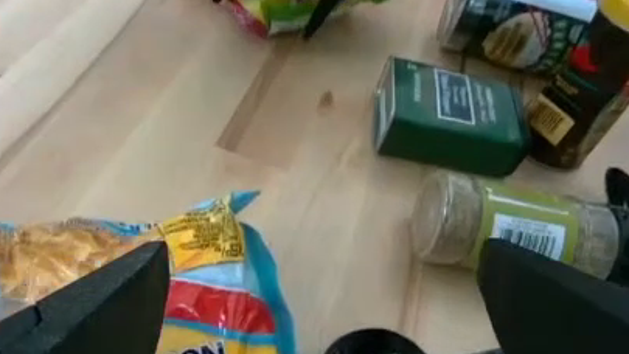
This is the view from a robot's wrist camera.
> Horizontally, does moving the gripper right lead toward the green tin at pixel (448, 118)? Return a boolean.
true
> Relative to the yellow-red noodle packet at pixel (216, 342), where is the green tin at pixel (448, 118) along the camera's left/right, up/down and forward/back axes? Roughly is fine.
115 mm right, 89 mm up, 103 mm forward
> Quick one: down or up in the image to get the gripper clear of the yellow-lidded jar at pixel (618, 59)?
down
